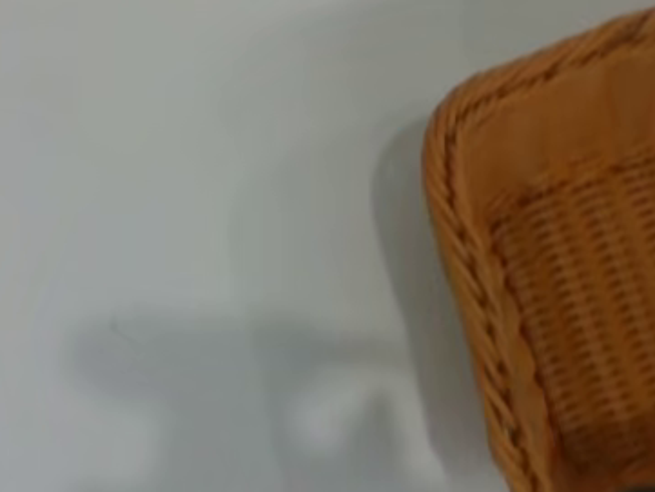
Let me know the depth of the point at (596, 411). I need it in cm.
approx. 45.8cm
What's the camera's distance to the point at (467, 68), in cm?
approx. 49.7cm
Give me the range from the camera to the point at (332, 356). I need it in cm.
approx. 47.5cm
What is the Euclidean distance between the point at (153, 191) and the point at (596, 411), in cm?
approx. 20.9cm
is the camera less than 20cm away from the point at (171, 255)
no
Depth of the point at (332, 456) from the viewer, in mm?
approx. 468mm
